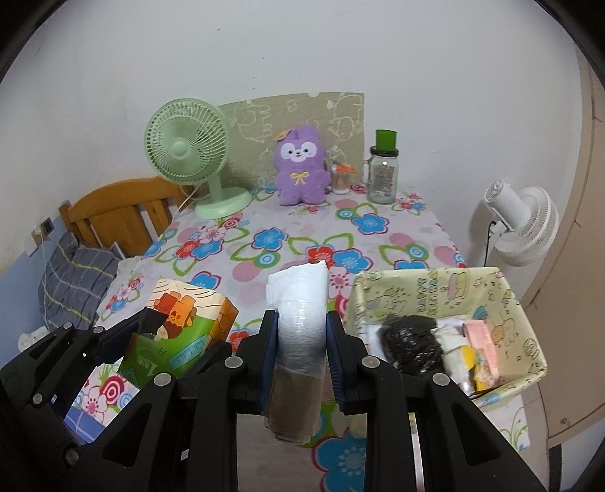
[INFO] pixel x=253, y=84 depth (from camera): 0.503 metres
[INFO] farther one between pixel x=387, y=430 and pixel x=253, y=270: pixel x=253, y=270
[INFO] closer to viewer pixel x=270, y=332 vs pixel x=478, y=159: pixel x=270, y=332
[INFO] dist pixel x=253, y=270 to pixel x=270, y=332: 0.311 metres
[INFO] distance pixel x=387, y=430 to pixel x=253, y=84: 0.715 metres
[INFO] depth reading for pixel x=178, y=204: 0.707 metres
